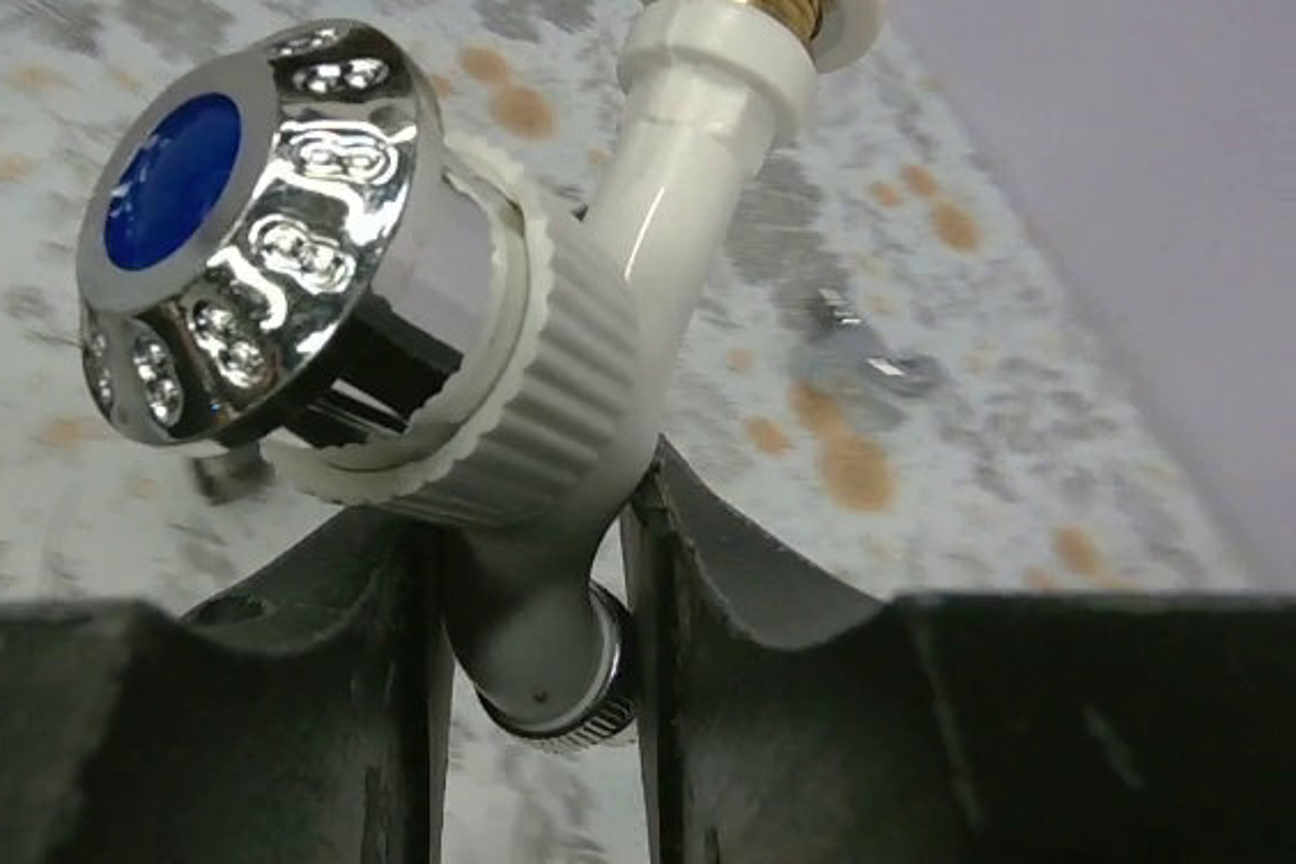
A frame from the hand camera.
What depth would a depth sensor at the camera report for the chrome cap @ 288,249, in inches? 3.1 inches
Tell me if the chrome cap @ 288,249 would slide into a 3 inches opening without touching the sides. yes
